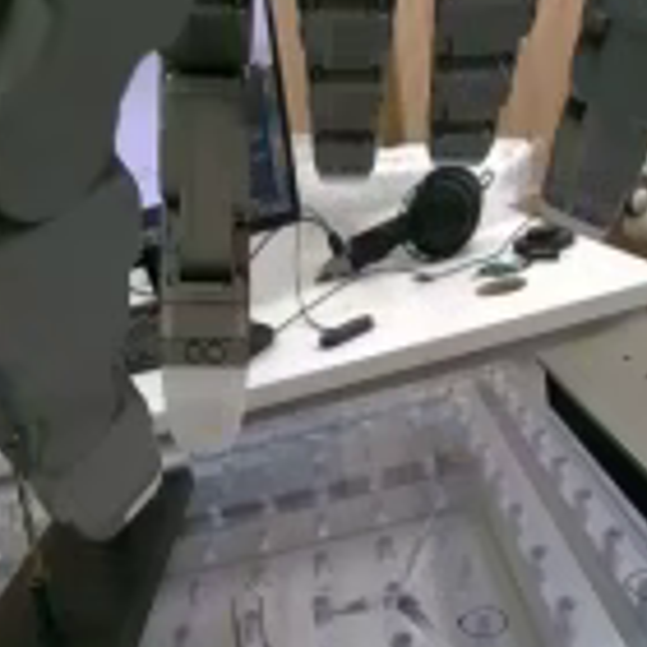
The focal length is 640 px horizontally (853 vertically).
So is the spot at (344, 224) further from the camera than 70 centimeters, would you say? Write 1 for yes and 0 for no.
1
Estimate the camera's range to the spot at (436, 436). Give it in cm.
30.0 centimeters.
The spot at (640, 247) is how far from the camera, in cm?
253.1 centimeters.
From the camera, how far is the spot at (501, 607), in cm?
19.1 centimeters.
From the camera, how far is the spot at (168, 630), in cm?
21.5 centimeters.
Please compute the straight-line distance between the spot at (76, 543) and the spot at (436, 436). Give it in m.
0.168 meters.
